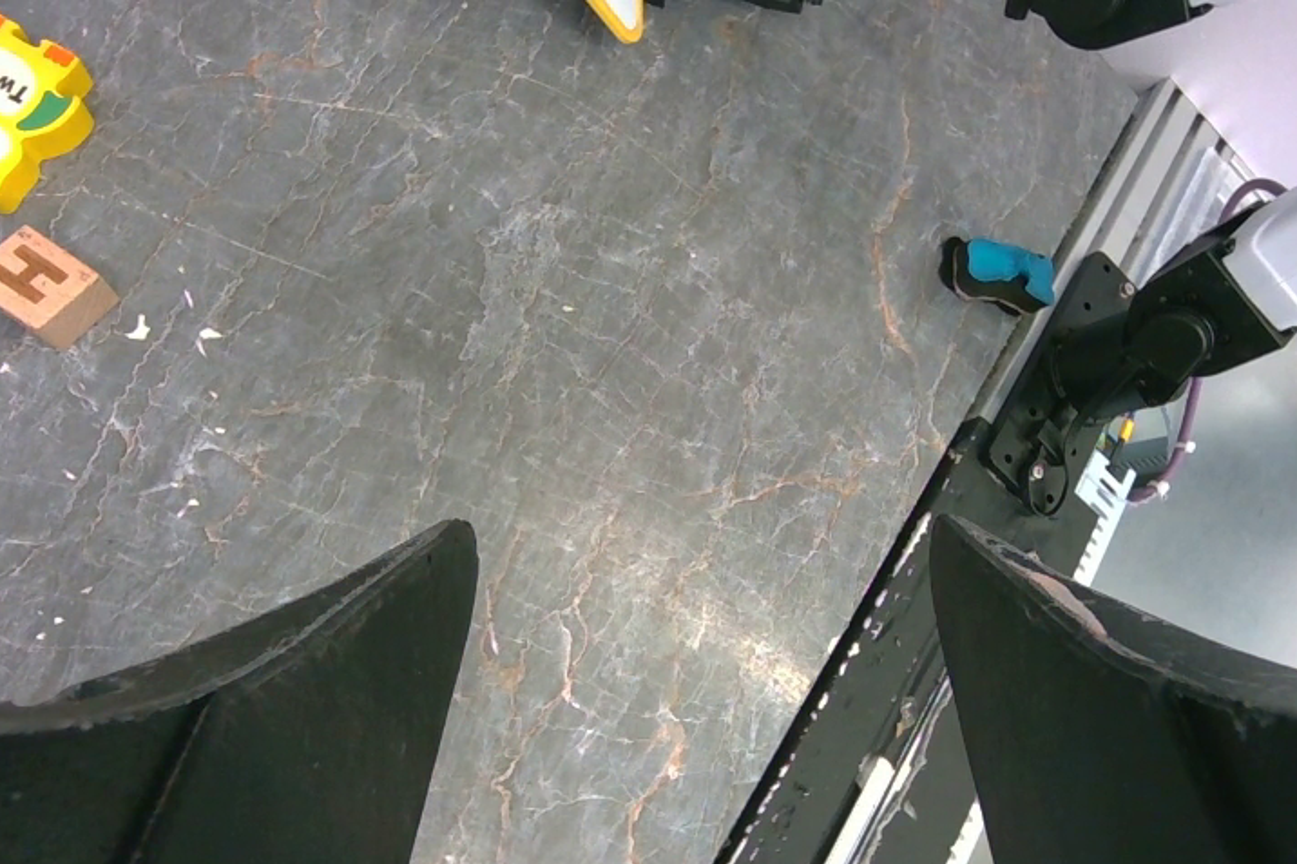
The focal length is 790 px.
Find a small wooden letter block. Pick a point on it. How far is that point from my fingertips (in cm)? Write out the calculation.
Where the fingertips would meet: pixel (699, 535), depth ~ 14.9 cm
Small wooden letter block: pixel (44, 288), depth ~ 28.7 cm
Ahead = object depth - fingertip depth = 28.7 - 14.9 = 13.8 cm
Right of the fingertips ~ -24.4 cm
Down from the fingertips ~ -7.4 cm
Total distance = sqrt(ahead**2 + right**2 + down**2) = sqrt(13.8**2 + (-24.4)**2 + (-7.4)**2) = 29.0 cm
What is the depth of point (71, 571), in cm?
29.9
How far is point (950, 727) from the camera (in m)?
0.44
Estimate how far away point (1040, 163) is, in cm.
56.0
